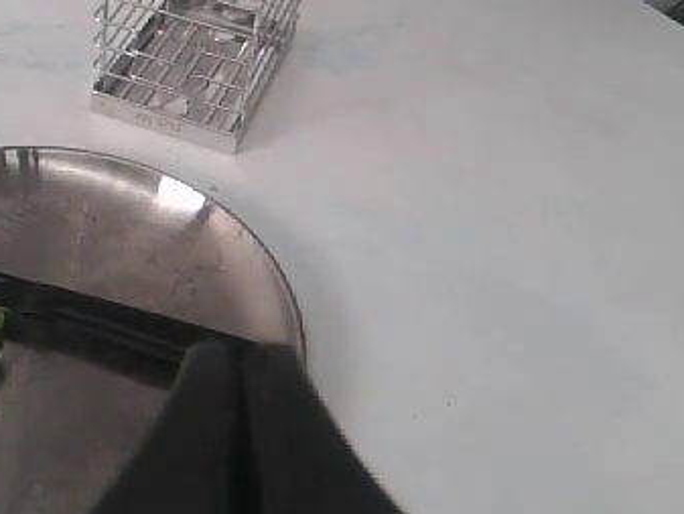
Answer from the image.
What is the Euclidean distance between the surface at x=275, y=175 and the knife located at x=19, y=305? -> about 19.4 centimetres
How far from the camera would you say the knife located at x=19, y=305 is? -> about 48.0 centimetres
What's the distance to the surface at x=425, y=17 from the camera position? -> about 81.5 centimetres
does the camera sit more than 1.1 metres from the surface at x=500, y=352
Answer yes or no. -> no
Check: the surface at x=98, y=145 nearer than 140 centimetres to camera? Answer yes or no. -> yes
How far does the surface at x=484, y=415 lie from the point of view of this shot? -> about 50.9 centimetres
